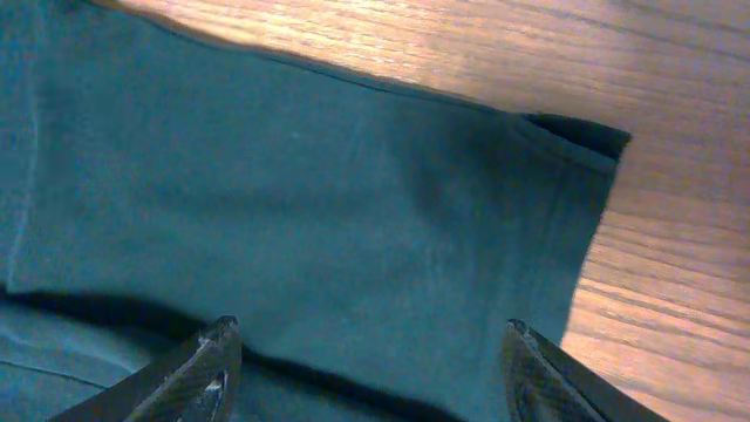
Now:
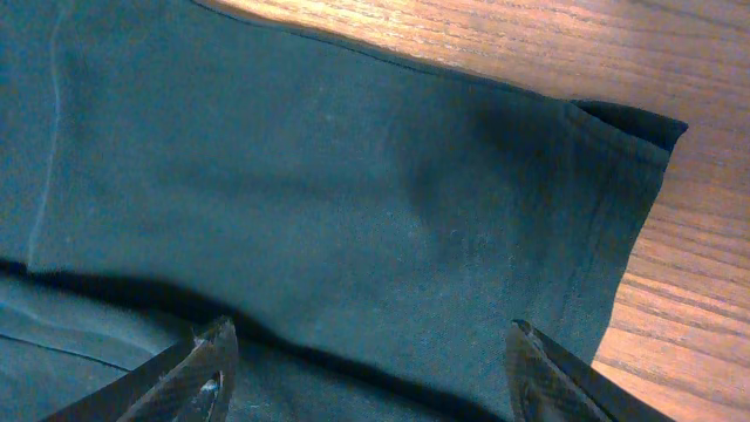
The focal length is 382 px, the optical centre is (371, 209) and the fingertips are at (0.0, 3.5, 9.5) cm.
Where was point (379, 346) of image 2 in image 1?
[347, 356]
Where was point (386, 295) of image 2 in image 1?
[354, 307]
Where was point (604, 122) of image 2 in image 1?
[553, 133]
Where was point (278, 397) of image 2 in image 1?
[245, 410]
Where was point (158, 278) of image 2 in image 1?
[136, 296]
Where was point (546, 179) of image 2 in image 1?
[501, 191]
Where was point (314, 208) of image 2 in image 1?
[283, 224]
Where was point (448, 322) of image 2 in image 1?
[415, 331]
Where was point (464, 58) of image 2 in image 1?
[421, 75]
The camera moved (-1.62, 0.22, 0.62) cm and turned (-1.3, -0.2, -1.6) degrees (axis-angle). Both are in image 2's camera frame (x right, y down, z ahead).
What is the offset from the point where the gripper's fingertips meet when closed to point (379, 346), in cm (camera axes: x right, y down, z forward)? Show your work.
Same point in image 1: (347, 356)
Lens distortion: small
With the camera's turn undone = (347, 356) rotated by (1.3, 0.2, 1.6) degrees = (345, 345)
Parallax in x = 345 − 379 = -34 px
Pixels from centre = 345 − 371 = -26 px
Depth = (focal length × move right − pixels from centre × move ahead) ÷ parallax = (382 × (-1.62) − (-26) × 0.62) ÷ (-34) = (-618.84 − (-16.12)) ÷ (-34) = -602.72 ÷ (-34) = 17.7 cm
Right of the camera = (x − centre x) × depth ÷ focal length = (379 − 371) × 17.7 ÷ 382 = 0.4 cm
Down from the camera = (y − centre y) × depth ÷ focal length = (346 − 209) × 17.7 ÷ 382 = 6.3 cm
Offset = (right, down, depth) − fingertips = (0.4, 6.3, 17.7) − (0.0, 3.5, 9.5) = (0.4, 2.8, 8.2) cm
Between the fingers? no
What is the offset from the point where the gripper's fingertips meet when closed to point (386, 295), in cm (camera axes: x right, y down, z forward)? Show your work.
Same point in image 1: (354, 307)
Lens distortion: small
With the camera's turn undone = (354, 307) rotated by (1.3, 0.2, 1.6) degrees = (353, 297)
Parallax in x = 353 − 386 = -33 px
Pixels from centre = 353 − 371 = -18 px
Depth = (focal length × move right − pixels from centre × move ahead) ÷ parallax = (382 × (-1.62) − (-18) × 0.62) ÷ (-33) = (-618.84 − (-11.16)) ÷ (-33) = -607.68 ÷ (-33) = 18.4 cm
Right of the camera = (x − centre x) × depth ÷ focal length = (386 − 371) × 18.4 ÷ 382 = 0.7 cm
Down from the camera = (y − centre y) × depth ÷ focal length = (295 − 209) × 18.4 ÷ 382 = 4.1 cm
Offset = (right, down, depth) − fingertips = (0.7, 4.1, 18.4) − (0.0, 3.5, 9.5) = (0.7, 0.6, 8.9) cm
Between the fingers? no
